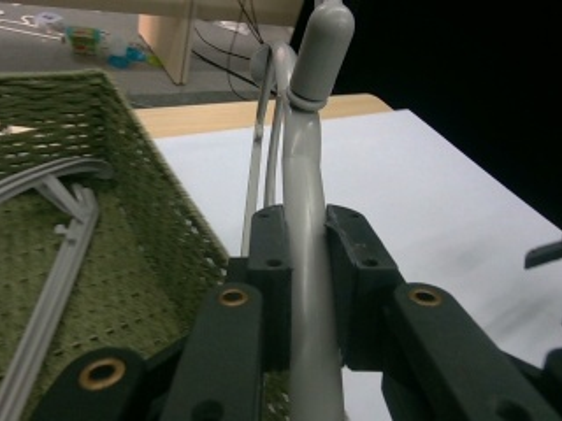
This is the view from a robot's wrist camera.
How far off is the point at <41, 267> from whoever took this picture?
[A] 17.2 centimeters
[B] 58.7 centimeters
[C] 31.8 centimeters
C
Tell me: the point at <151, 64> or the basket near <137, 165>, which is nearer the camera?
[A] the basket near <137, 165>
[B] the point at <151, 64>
A
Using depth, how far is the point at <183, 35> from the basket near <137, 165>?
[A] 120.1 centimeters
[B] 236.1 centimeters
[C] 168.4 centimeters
C
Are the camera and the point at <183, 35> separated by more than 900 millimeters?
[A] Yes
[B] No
A
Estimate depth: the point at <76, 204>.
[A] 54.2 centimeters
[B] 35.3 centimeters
B
